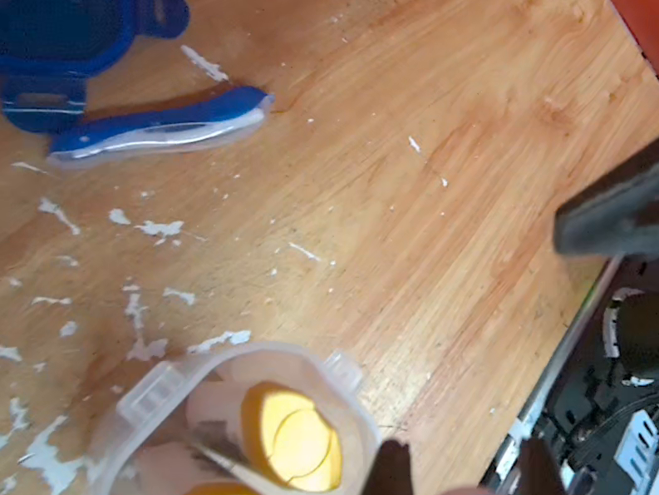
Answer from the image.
(1) Could you check which is nearer to the camera, the spot at pixel x=271, y=32 or the spot at pixel x=57, y=94?
Solution: spot at pixel x=57, y=94
(2) From where the camera stands, is the spot at pixel x=543, y=60 or the spot at pixel x=451, y=391 closer?
Solution: spot at pixel x=451, y=391
(3) How much farther from the camera is the spot at pixel x=358, y=163 than the spot at pixel x=4, y=82 in centimeters? No need to be exact. Leave out the unit.
Solution: 7
